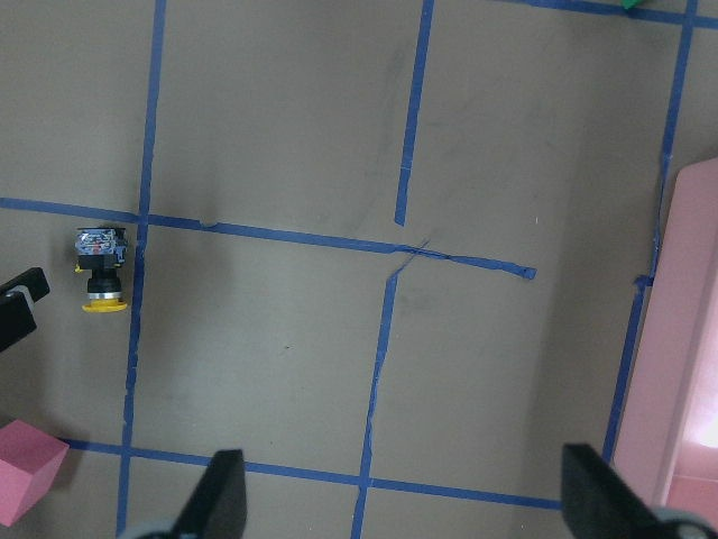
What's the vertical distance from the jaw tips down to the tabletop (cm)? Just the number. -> 34.3
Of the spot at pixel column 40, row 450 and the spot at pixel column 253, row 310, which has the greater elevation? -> spot at pixel column 40, row 450
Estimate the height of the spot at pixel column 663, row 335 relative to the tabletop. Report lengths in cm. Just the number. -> 4.4
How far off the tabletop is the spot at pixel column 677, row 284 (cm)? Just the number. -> 4.7
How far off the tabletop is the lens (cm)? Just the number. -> 49.5
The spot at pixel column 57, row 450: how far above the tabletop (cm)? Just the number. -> 1.6
